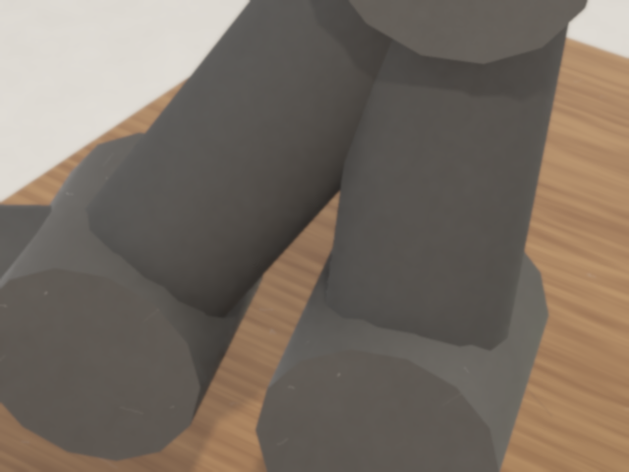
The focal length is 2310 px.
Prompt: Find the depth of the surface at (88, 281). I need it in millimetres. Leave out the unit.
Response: 962

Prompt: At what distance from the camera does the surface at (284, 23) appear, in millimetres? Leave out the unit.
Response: 877

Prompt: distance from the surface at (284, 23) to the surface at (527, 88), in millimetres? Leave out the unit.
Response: 96

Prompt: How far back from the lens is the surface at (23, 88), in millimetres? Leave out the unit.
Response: 3055

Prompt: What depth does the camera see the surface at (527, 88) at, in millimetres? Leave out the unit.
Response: 862

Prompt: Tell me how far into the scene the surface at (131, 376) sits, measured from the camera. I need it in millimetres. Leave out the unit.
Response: 985

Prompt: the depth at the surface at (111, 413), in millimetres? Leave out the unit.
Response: 1000

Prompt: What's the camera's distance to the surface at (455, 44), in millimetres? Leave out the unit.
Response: 823

